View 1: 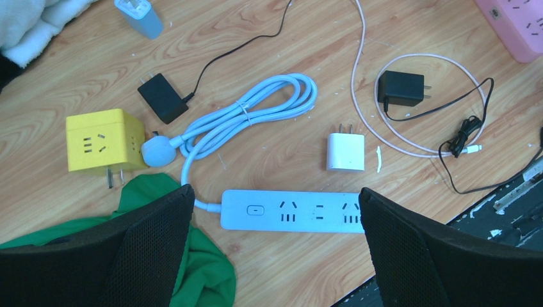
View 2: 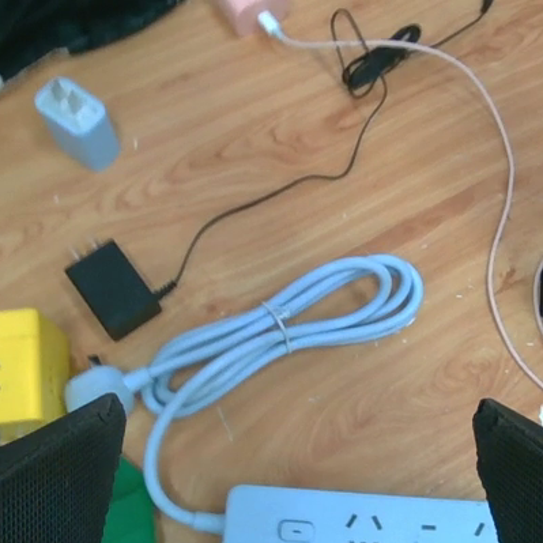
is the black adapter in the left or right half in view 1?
left
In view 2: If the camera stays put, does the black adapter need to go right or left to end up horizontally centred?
right
